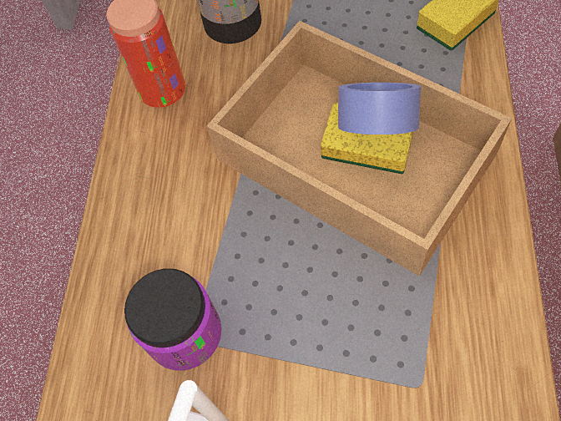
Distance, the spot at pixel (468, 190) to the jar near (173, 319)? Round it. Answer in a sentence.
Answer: That's roughly 36 cm.
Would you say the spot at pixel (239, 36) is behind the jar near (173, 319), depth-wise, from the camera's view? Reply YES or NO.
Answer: YES
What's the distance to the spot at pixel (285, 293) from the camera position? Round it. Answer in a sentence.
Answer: The depth is 72 cm.
